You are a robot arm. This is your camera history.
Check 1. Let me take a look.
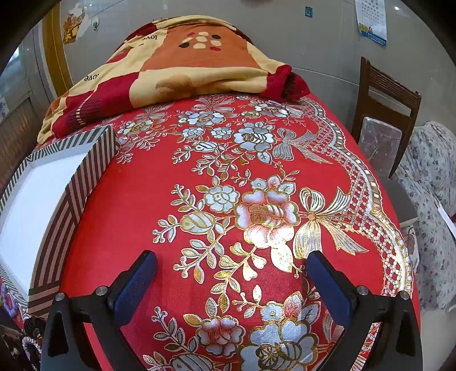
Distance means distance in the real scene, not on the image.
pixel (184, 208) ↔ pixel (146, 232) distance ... 4 cm
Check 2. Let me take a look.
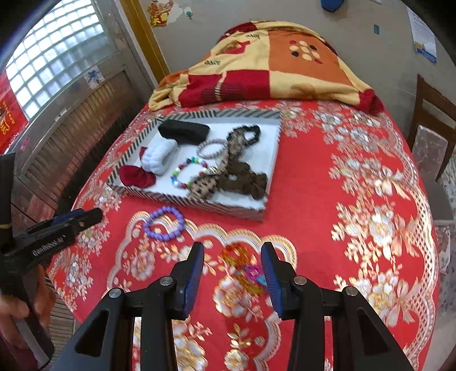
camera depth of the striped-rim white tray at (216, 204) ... 22 cm
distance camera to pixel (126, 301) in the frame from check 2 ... 6 cm
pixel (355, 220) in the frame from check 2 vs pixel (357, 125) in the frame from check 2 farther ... pixel (357, 125) in the frame from check 2
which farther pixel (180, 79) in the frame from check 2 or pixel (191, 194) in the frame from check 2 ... pixel (180, 79) in the frame from check 2
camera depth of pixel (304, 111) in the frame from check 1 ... 25 cm
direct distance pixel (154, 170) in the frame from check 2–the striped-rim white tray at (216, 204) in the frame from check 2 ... 16 cm
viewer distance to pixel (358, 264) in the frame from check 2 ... 17 cm
